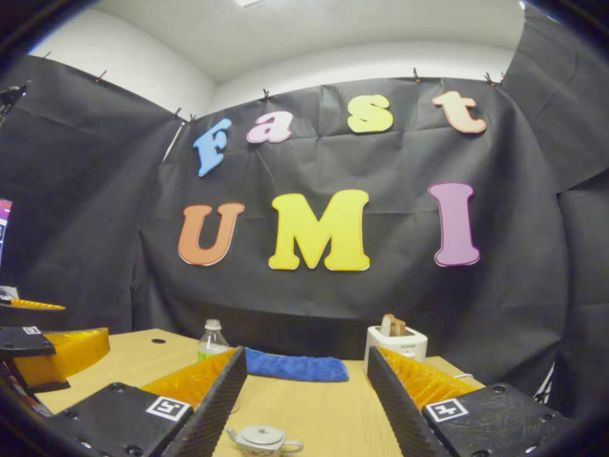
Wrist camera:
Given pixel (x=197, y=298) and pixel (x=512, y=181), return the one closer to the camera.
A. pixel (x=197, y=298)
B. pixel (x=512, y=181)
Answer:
B.
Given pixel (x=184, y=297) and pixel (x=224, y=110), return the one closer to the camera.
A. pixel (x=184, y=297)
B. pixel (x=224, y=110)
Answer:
A.
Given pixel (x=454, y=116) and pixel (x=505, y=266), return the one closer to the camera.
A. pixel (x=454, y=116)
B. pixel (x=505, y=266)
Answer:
B.
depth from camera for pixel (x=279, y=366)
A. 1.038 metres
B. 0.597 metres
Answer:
B.
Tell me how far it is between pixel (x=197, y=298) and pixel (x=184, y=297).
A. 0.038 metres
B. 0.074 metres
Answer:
B.
